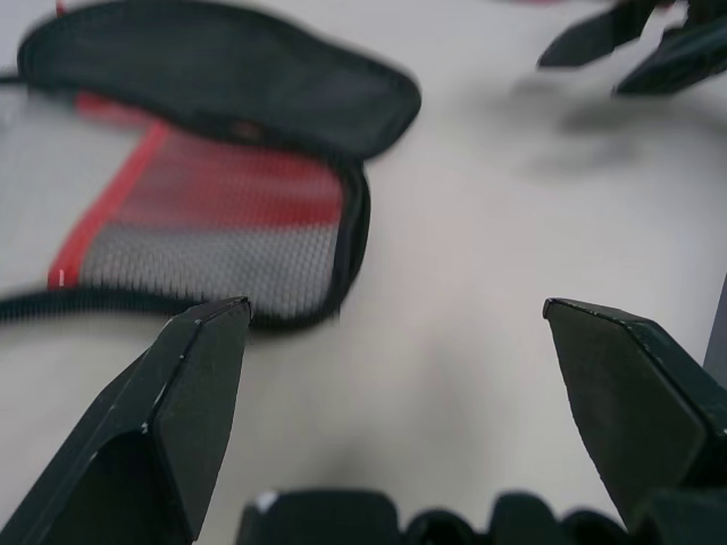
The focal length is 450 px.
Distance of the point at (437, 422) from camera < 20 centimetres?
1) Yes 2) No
1
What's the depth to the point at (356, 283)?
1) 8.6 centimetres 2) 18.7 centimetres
2
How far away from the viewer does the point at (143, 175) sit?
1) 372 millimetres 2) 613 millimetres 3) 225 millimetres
3
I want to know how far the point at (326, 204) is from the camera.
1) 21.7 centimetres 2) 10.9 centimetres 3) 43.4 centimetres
1
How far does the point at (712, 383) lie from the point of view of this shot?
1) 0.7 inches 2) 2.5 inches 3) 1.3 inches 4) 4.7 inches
2
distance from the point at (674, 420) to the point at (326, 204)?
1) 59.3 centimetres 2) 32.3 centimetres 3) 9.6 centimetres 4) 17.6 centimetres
4
